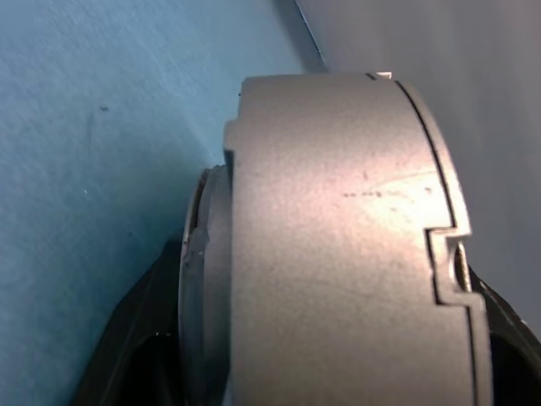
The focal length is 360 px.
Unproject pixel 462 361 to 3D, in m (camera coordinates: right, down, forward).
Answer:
(0.030, 0.025, 0.055)

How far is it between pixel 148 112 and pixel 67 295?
0.07 m

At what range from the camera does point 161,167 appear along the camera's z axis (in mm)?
115

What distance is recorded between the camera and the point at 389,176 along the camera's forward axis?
0.200ft

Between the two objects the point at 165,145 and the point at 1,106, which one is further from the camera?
the point at 165,145

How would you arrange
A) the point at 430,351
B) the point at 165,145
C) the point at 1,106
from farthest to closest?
the point at 165,145
the point at 1,106
the point at 430,351

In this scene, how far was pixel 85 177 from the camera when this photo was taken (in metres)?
0.09

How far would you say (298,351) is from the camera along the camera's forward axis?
54mm

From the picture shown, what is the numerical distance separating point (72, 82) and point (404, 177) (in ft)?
0.30

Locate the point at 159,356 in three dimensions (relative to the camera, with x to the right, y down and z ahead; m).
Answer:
(-0.020, 0.027, 0.064)

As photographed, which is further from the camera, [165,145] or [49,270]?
[165,145]

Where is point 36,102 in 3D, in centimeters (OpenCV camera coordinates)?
(-5.8, -2.5, 8.8)

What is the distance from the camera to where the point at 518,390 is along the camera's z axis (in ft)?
0.21

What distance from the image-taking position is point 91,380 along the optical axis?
0.06 meters

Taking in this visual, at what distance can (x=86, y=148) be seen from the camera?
3.68 inches

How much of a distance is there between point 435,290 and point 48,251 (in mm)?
75

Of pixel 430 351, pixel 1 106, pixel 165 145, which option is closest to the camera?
pixel 430 351

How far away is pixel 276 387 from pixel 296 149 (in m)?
0.04

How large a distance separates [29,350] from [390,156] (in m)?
0.07

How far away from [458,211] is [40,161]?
8.9 cm

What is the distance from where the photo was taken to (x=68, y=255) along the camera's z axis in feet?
0.25

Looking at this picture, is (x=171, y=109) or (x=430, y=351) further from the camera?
(x=171, y=109)

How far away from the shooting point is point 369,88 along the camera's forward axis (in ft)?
0.24
